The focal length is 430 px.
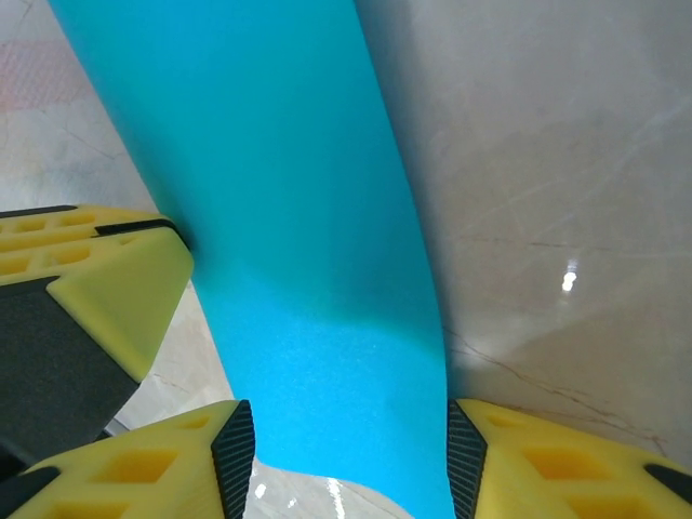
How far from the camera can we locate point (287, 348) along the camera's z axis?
0.126 metres

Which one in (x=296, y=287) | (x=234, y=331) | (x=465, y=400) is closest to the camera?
(x=465, y=400)

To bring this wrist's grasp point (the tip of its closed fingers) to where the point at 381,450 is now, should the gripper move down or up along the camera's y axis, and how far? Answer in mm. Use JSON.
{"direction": "down", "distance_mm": 19}

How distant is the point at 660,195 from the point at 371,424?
0.089 metres

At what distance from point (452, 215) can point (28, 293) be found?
3.54 inches

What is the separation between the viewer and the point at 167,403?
231 millimetres

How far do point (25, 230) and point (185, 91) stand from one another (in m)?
0.069

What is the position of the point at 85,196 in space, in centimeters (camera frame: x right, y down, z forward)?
(-10.5, -2.7, 17.3)

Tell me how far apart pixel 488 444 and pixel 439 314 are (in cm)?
2.7

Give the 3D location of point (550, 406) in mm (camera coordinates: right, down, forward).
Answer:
(40, 28, 80)

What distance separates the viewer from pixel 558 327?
72mm

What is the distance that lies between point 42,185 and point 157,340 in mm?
136

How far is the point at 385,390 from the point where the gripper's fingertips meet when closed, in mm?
17

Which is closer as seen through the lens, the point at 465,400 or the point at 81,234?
the point at 465,400

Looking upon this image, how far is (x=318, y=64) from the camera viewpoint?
0.253ft

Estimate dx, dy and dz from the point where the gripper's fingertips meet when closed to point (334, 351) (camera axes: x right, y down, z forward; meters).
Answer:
(-0.003, -0.011, 0.020)

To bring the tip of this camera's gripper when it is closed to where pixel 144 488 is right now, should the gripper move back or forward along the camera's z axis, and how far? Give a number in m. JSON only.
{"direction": "back", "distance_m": 0.035}

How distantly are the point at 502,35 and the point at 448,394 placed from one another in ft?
0.236

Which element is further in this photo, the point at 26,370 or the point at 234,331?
the point at 234,331

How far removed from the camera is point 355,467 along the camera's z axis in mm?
134

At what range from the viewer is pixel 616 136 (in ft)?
0.183

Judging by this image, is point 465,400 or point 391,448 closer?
point 465,400

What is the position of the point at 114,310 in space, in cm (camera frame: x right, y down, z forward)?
(-5.6, 1.2, 10.4)

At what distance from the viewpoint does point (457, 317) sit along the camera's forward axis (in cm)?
8.5

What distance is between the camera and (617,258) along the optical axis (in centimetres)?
6.2

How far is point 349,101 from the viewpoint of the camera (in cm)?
7.7

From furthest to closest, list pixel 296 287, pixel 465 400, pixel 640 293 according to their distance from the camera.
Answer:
pixel 296 287 → pixel 465 400 → pixel 640 293
